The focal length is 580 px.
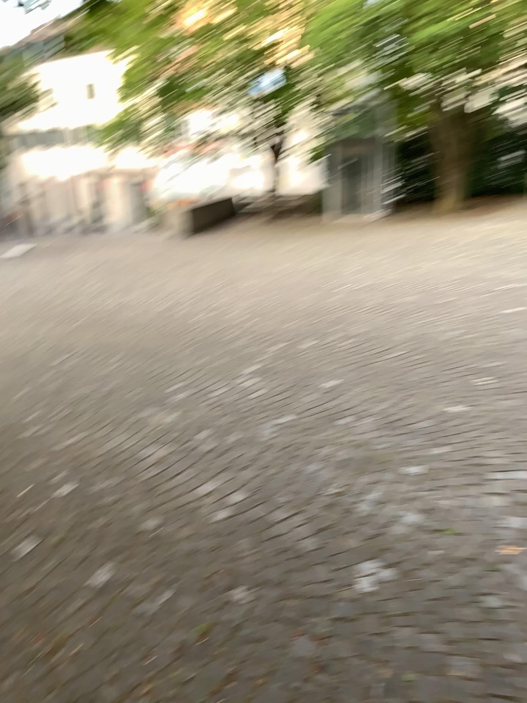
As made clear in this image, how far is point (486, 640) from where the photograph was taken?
205 cm

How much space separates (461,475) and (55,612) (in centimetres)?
204

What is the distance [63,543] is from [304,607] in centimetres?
129

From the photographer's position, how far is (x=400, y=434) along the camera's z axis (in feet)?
11.8

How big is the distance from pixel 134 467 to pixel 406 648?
6.58 feet

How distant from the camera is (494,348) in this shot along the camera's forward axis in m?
4.95

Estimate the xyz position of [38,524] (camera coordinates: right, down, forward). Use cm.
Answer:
(-118, 92, 306)

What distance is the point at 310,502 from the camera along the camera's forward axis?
117 inches

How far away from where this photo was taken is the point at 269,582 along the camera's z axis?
7.99ft

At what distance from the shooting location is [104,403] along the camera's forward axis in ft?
15.2

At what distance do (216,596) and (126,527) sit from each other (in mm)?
747

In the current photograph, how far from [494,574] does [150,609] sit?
138cm

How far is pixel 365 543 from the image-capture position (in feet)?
8.53

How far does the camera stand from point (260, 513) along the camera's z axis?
2922 mm

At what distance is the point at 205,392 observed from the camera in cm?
470

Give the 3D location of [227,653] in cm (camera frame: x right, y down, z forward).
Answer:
(-13, 109, 211)

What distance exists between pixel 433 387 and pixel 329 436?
3.50ft

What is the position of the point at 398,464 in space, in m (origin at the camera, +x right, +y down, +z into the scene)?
(0.74, 0.63, 3.24)
